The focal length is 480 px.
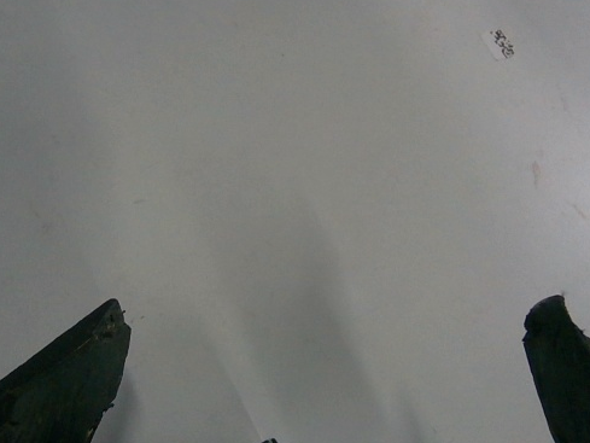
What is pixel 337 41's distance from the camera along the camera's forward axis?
0.214 meters

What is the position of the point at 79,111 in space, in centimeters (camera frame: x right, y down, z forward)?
(-7.4, -3.8, 16.3)

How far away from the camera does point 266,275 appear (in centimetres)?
15.8

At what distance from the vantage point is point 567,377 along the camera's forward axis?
0.286ft

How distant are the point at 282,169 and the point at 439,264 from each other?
6.8 cm

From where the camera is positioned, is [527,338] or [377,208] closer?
[527,338]

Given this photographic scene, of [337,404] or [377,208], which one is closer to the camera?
[337,404]

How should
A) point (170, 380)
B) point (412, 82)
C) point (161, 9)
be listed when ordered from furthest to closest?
1. point (412, 82)
2. point (161, 9)
3. point (170, 380)

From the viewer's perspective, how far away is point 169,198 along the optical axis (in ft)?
0.523

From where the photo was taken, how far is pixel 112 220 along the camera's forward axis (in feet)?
0.496

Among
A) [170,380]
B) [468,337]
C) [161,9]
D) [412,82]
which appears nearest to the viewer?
[170,380]

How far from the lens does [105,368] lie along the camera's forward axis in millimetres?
88

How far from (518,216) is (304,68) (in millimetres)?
108

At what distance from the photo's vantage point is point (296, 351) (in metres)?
0.151

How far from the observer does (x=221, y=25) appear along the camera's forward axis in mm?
198

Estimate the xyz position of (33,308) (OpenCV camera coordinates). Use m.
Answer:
(-0.074, 0.024, 0.134)

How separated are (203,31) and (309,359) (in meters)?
0.134

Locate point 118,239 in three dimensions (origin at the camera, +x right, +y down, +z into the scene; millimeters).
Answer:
(-55, 5, 149)

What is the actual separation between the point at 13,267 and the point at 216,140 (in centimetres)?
7.7

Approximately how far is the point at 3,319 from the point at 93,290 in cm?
2.4

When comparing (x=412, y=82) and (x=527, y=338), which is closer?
(x=527, y=338)

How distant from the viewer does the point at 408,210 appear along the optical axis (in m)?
0.186

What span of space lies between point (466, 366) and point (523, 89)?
14.6 centimetres
